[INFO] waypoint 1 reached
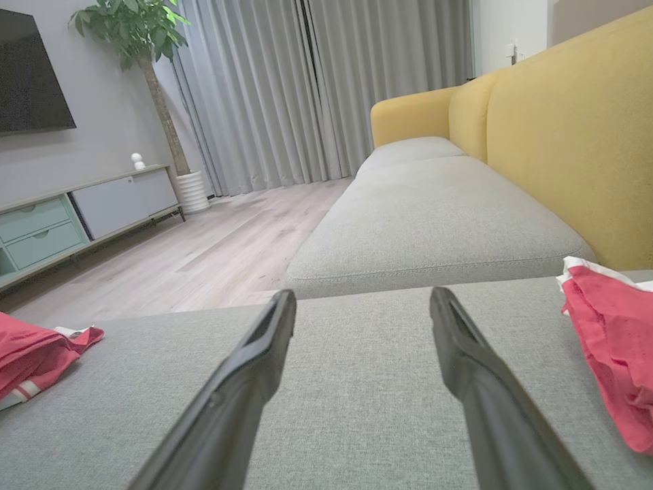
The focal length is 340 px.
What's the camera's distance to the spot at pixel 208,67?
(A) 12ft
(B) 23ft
A

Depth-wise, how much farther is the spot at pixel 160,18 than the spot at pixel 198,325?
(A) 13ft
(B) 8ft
B

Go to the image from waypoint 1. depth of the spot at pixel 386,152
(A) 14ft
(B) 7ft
B

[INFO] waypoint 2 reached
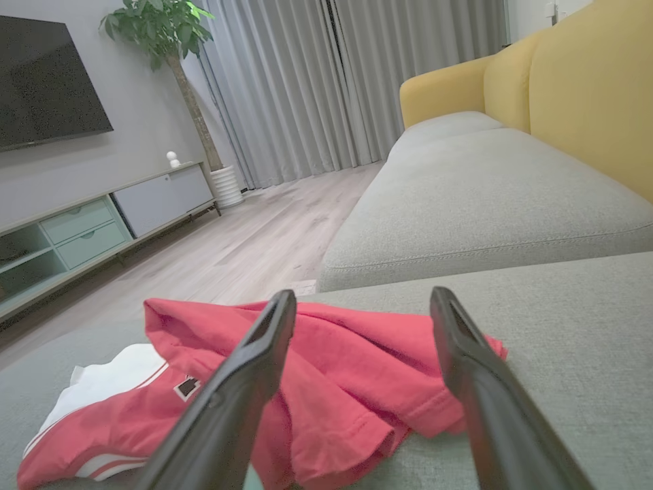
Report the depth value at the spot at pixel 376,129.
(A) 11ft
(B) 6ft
A

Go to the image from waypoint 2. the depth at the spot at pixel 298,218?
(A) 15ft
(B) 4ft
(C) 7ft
C

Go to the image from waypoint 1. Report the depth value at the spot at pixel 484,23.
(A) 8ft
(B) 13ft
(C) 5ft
A

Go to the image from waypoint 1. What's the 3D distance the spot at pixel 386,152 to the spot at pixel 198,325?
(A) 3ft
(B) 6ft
B

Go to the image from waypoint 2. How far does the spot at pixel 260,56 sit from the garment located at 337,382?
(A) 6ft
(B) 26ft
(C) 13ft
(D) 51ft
C

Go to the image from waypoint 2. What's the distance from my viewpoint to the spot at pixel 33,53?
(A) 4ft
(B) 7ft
B

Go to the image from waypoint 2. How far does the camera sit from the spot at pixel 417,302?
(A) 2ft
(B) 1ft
B

